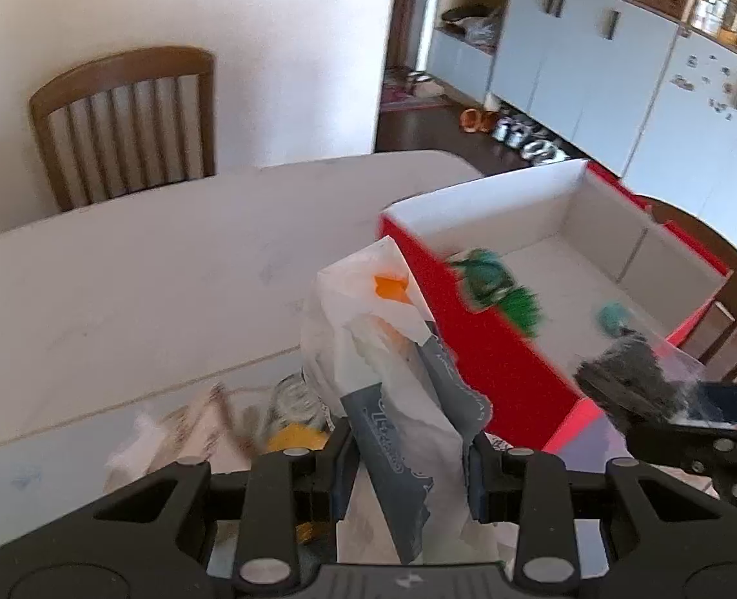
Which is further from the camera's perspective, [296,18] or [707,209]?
[707,209]

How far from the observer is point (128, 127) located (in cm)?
100.7

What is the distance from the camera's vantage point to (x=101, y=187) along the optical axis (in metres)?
1.05

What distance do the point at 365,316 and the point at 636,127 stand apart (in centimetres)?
214.1

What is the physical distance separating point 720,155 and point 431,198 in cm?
175.0

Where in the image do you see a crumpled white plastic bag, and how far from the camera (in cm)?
[378, 349], 11.8 cm

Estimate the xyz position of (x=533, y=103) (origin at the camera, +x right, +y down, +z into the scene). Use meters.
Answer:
(0.836, -1.025, 2.256)

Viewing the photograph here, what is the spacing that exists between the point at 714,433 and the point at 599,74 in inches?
86.89

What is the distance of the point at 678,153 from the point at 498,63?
1.17 m

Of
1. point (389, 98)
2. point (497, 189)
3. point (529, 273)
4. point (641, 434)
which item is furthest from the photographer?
point (389, 98)

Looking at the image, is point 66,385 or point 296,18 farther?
point 296,18

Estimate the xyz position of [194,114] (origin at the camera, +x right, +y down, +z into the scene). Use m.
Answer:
(-0.431, -0.451, 1.069)

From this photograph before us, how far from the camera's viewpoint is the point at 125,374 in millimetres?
363

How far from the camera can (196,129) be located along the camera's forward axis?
43.03 inches

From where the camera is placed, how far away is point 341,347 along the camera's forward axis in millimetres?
118

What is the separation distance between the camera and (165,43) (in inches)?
37.95

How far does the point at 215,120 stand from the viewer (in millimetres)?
1179

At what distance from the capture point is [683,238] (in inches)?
16.07
